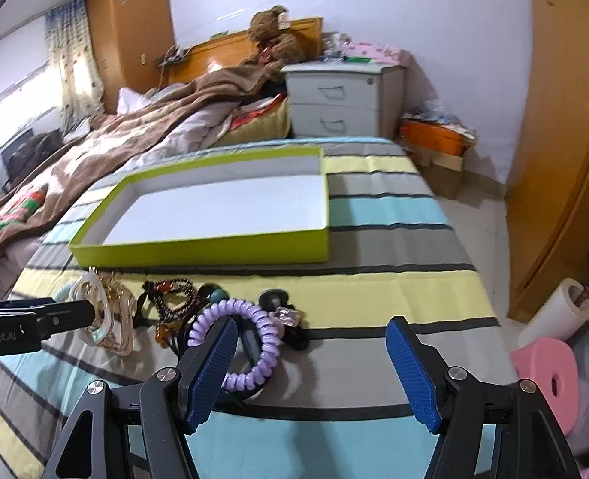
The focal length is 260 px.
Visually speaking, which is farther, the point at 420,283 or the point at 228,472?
the point at 420,283

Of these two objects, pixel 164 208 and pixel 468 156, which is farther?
pixel 468 156

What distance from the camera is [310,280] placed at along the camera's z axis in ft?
0.624

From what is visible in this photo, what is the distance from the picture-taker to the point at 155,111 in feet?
3.448

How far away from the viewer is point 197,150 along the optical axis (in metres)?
0.784

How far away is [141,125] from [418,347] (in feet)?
4.611

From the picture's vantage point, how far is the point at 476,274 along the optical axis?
173 mm

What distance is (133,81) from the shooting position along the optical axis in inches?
61.62

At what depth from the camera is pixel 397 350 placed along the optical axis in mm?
96

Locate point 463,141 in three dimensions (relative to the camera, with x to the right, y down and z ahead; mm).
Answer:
(713, -431, 907)

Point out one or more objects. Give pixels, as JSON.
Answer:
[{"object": "wardrobe", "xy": [568, 159]}, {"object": "blown-out window", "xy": [7, 116]}, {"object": "purple coil tie", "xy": [243, 335]}]

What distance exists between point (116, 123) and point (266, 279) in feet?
5.525

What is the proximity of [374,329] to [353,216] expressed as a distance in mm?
117

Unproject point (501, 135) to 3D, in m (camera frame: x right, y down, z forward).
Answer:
(0.997, -0.533, 0.925)

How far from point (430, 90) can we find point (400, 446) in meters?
1.385

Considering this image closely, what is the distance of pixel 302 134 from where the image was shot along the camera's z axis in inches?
42.21

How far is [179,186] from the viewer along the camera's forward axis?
1.063 ft

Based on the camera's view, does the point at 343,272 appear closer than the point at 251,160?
Yes
